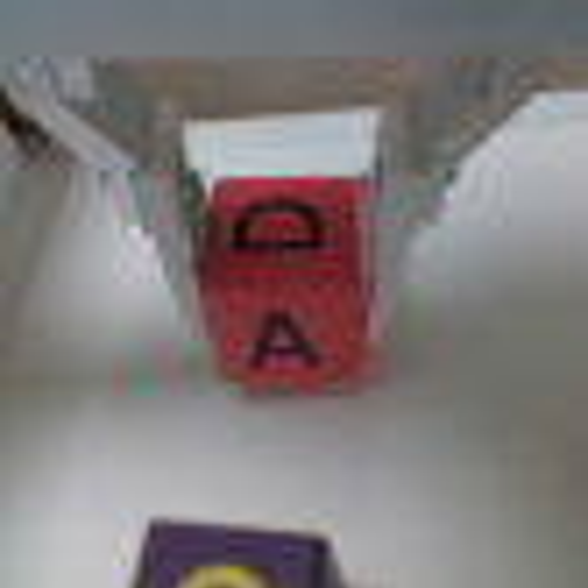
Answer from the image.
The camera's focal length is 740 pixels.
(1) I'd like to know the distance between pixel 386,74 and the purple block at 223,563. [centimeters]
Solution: 27.2 cm or so.
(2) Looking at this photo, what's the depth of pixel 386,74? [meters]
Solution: 0.356 m.
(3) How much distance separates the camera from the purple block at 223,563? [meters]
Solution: The depth is 0.141 m.
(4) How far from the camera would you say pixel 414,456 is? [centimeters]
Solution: Its depth is about 18.2 cm.
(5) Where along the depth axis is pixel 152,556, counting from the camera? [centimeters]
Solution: Maybe 14.4 cm.
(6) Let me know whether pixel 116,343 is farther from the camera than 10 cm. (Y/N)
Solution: Y
